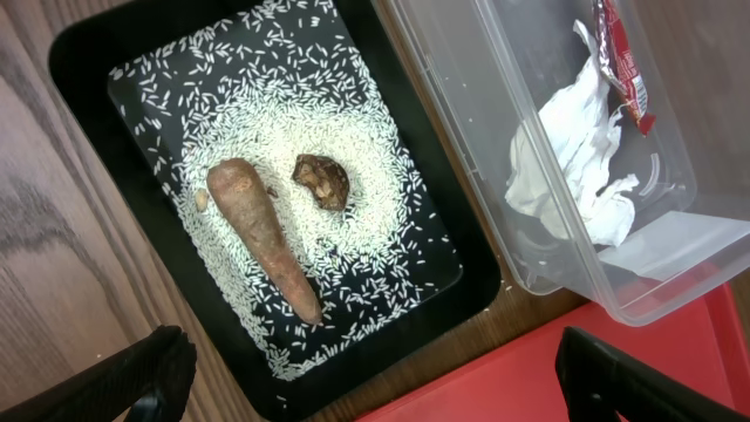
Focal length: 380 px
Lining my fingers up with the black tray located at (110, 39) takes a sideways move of 16.0 centimetres to the left.
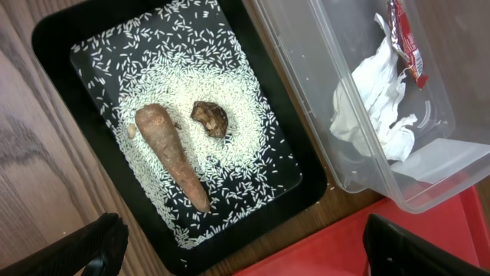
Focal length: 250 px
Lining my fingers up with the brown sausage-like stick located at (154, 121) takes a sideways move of 8.5 centimetres to the left.
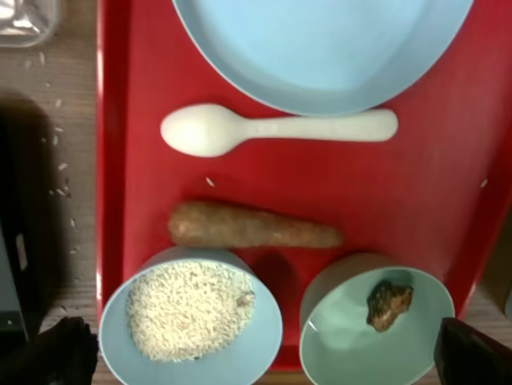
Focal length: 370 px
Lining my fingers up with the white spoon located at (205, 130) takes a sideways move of 3.8 centimetres to the left.
